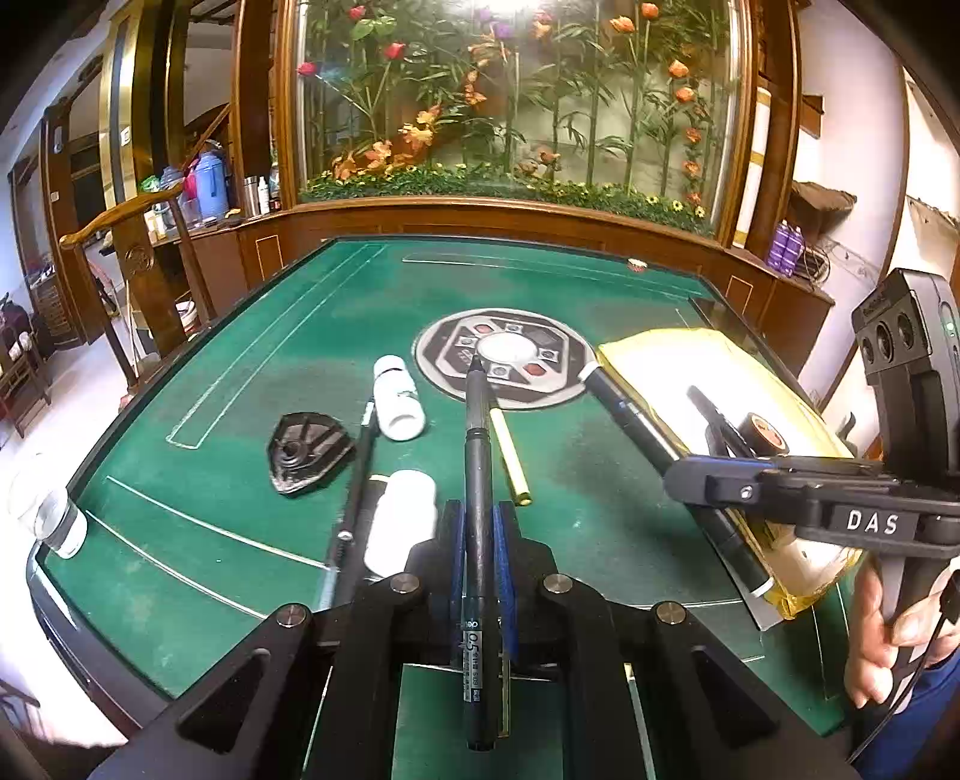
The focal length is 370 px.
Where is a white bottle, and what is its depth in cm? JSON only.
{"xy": [401, 420], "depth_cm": 26.4}
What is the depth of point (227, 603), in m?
0.17
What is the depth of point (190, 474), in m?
0.24
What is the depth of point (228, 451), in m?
0.26
